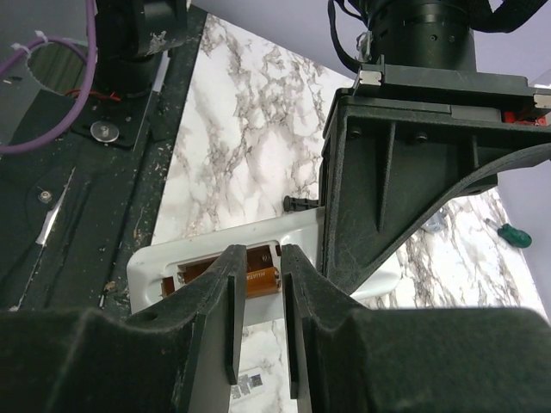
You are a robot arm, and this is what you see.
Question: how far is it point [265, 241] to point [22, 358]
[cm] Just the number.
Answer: 13.5

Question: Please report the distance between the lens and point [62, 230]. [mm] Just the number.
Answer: 328

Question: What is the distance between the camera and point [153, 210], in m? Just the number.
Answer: 0.384

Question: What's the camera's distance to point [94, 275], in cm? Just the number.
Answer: 32.5

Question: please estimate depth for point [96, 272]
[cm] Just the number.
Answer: 32.8

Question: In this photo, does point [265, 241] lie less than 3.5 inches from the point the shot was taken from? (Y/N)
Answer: N

